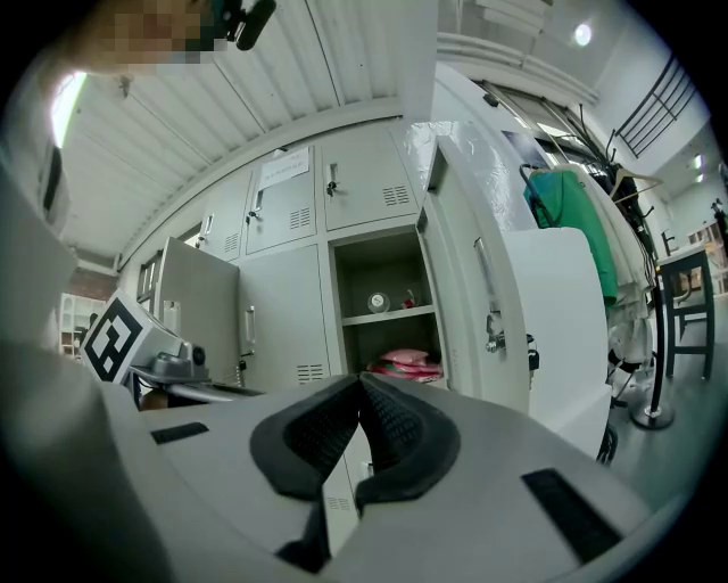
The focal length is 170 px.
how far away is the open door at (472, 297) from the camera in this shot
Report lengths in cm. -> Roughly 22.6 cm from the viewpoint.
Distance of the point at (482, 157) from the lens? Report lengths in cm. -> Its depth is about 49.5 cm.
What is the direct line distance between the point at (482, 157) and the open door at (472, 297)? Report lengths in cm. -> My estimate is 67.6 cm.
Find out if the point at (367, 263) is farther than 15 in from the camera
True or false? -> True
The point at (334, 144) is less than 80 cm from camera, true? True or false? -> True
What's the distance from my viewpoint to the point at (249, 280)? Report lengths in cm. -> That's 47.4 cm.
